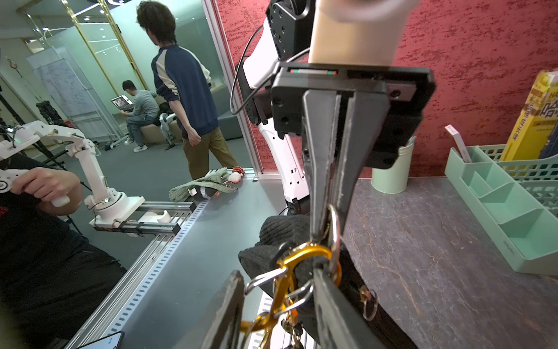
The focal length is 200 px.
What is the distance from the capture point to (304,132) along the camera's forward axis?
138 millimetres

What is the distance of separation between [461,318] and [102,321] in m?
0.82

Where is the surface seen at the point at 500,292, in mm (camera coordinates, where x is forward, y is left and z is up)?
(377, -434, -219)

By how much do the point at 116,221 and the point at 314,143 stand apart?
952 millimetres

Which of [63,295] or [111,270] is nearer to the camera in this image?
[63,295]

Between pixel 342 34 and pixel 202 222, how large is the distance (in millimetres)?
730

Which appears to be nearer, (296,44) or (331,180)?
(331,180)

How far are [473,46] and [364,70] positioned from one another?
2.101ft

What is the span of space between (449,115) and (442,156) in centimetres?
13.6

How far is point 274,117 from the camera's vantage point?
0.486 feet

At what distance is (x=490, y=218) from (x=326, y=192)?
60.1cm

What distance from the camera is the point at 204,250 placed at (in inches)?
24.34

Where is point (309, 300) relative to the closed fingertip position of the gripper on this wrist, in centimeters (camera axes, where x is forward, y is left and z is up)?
(1.9, -1.9, -2.0)

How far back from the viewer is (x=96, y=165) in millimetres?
756

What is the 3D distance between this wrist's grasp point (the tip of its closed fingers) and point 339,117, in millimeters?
91

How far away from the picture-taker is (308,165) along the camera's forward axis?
148mm

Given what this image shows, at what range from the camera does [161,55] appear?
1316mm

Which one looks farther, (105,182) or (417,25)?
(105,182)

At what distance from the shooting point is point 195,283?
0.53 meters

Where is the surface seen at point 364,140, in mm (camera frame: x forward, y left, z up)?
(103, -47, 15)

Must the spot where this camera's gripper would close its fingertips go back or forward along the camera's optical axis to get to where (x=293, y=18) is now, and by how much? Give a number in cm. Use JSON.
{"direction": "forward", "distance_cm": 10.1}

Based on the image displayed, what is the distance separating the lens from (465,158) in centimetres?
53.7

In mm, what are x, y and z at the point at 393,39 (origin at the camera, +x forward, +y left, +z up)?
(107, -65, 67)

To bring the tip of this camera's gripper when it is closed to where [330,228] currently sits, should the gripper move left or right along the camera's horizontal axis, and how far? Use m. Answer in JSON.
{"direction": "right", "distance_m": 0.027}

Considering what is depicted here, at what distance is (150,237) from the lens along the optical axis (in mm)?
739

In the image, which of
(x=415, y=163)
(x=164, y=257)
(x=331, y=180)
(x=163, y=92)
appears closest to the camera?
(x=331, y=180)

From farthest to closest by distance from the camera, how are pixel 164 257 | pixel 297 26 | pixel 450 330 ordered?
pixel 164 257
pixel 450 330
pixel 297 26
